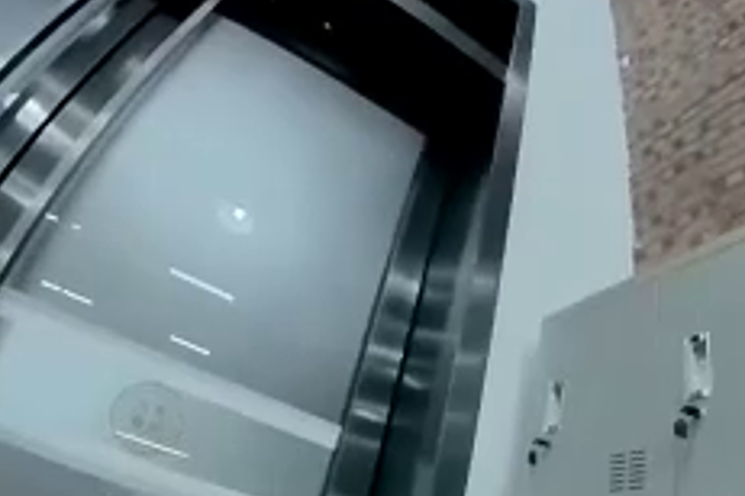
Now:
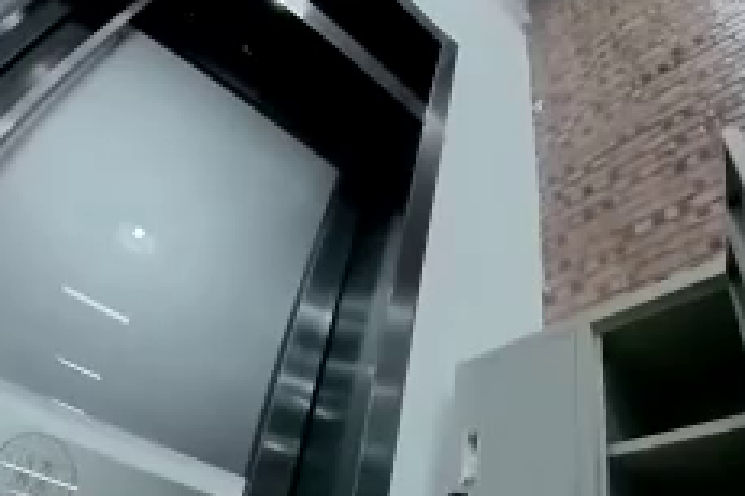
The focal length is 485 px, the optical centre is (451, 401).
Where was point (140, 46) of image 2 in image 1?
[226, 32]
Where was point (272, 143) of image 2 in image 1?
[358, 116]
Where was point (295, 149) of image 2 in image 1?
[382, 120]
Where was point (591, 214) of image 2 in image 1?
[682, 167]
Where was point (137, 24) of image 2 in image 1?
[221, 11]
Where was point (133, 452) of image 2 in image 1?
[239, 403]
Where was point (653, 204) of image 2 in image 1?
[744, 154]
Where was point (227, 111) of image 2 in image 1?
[313, 88]
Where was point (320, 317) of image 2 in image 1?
[408, 286]
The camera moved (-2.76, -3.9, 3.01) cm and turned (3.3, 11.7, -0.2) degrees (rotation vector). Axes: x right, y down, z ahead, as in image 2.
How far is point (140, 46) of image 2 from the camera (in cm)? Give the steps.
Same point in image 1: (226, 32)
Lens distortion: too large to triangulate
Depth ≈ 92.4 cm
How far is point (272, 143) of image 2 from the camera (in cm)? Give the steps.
Same point in image 1: (358, 116)
Lens distortion: too large to triangulate
Depth ≈ 115.9 cm
